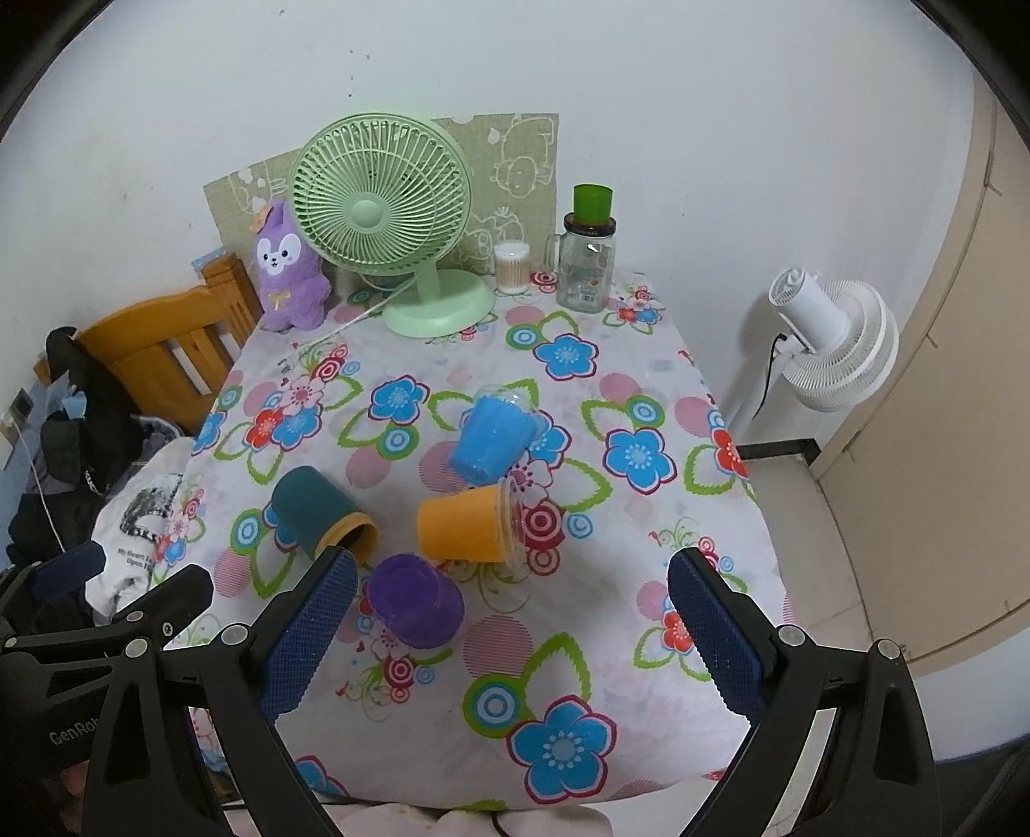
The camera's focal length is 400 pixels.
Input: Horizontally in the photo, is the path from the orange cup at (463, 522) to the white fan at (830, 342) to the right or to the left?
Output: right
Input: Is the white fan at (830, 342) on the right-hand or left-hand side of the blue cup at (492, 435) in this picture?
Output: right
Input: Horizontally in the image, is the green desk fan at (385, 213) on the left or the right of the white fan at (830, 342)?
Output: left
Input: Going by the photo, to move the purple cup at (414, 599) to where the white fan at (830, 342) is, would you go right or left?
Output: right
